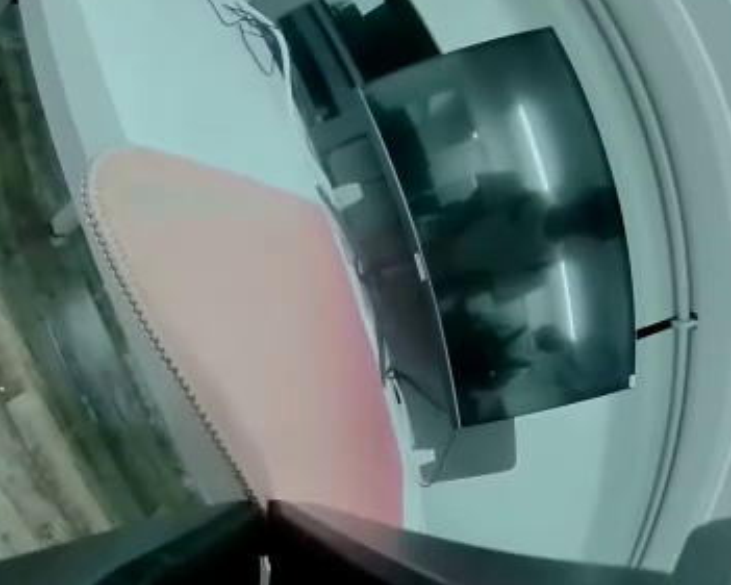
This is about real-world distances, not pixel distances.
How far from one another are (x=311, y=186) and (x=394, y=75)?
23.8 centimetres

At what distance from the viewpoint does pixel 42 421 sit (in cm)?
45.9

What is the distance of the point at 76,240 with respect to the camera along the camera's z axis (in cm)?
72.1

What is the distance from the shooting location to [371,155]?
2.098 ft

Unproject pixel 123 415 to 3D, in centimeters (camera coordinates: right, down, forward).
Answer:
(-71.1, 35.8, 71.3)

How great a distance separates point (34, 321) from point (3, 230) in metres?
0.28

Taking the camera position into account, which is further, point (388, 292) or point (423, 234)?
point (388, 292)

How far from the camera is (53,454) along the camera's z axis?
0.45 meters

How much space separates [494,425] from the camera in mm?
725

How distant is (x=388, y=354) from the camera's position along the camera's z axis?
71.5cm

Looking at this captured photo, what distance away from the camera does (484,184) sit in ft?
1.73

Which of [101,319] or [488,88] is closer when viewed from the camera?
[488,88]

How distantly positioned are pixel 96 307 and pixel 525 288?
109.0 centimetres

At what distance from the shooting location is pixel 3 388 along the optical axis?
1.277 feet

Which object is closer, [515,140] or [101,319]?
[515,140]

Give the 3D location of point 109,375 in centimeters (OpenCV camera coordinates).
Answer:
(-74.6, 22.9, 70.9)

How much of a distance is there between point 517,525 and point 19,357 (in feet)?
5.40

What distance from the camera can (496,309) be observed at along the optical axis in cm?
55.8

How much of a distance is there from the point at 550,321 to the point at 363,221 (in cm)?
39.1

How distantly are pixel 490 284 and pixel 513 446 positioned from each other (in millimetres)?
451

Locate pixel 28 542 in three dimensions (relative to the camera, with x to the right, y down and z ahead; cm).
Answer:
(-71.7, 54.9, 29.7)
